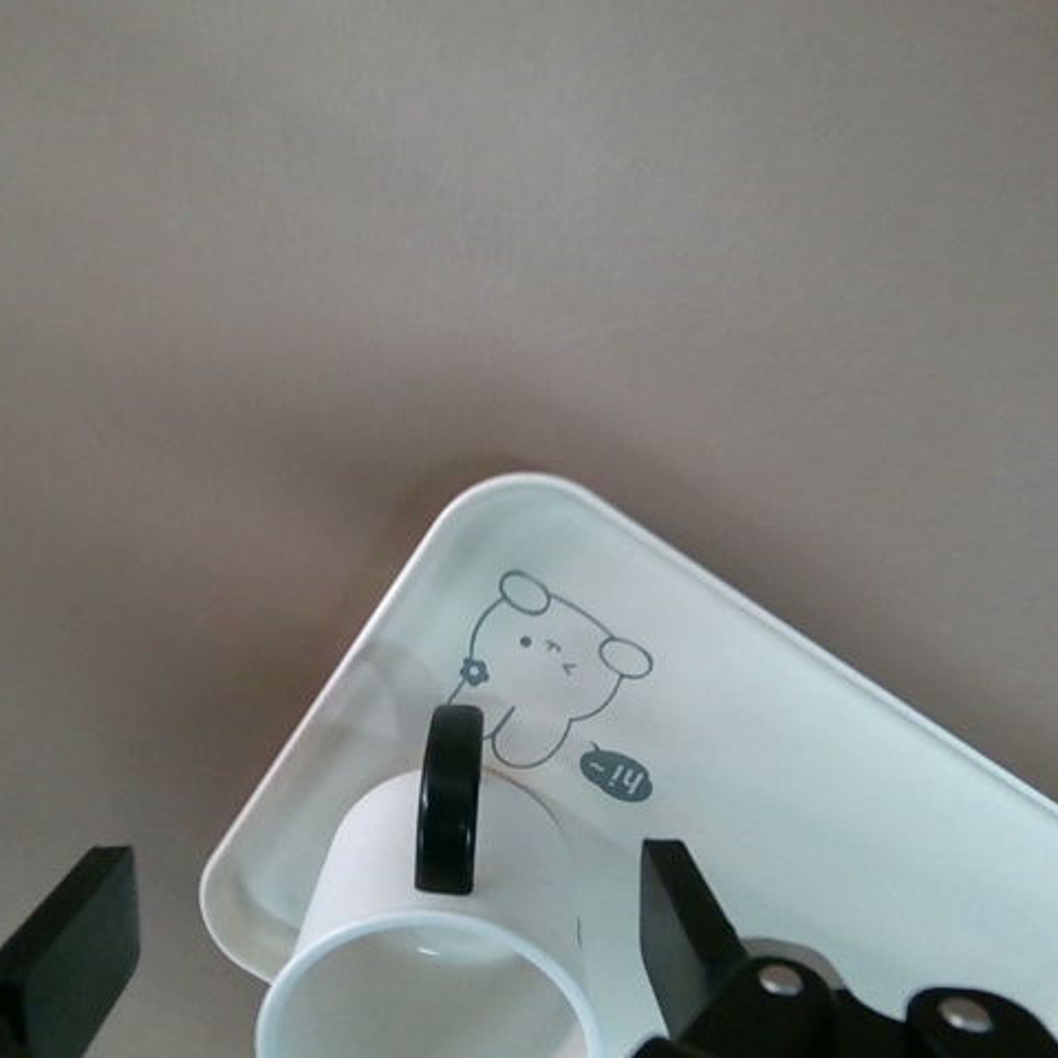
**Set the gripper width for the black handle at 448,805: how wide is it? Tell me briefly.**
In reality, the black handle at 448,805 is 1.6 centimetres wide.

**Need the black handle at 448,805's length. Answer in a sentence.**
Measured end to end, the black handle at 448,805 is approximately 5.3 centimetres.

**Between the black handle at 448,805 and the tray, what's closest to the camera? Answer in a sentence.**
Between the black handle at 448,805 and the tray, the one closer to the camera is the black handle.

